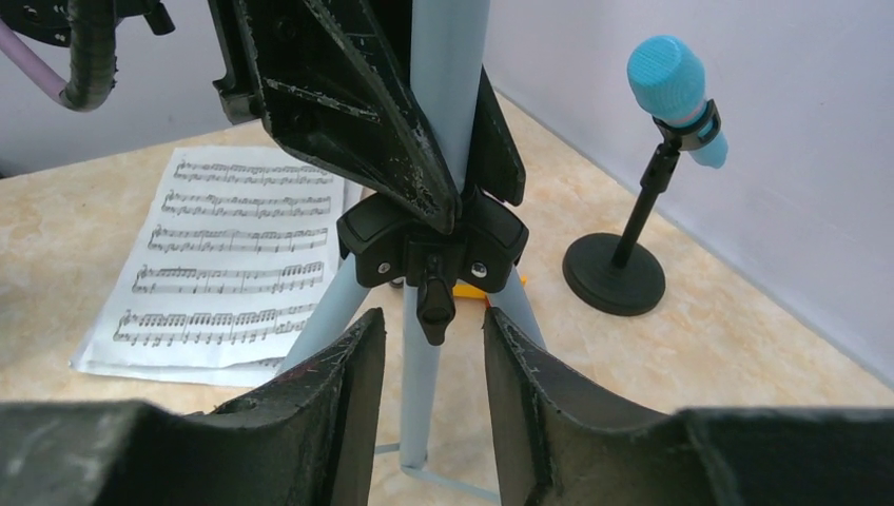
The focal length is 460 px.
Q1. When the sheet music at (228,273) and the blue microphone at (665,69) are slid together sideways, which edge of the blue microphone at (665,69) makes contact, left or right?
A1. Left

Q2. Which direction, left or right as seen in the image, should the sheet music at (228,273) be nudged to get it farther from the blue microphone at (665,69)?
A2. Left

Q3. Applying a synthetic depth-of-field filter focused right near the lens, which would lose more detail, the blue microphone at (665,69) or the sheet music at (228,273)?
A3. The sheet music

